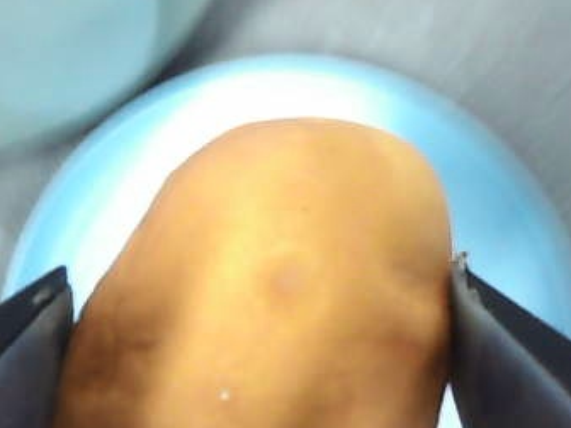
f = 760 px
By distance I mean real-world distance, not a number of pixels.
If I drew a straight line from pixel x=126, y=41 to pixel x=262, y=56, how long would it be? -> Around 76 mm.
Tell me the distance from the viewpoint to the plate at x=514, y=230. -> Around 290 mm.
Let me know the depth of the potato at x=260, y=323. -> Around 101 mm.
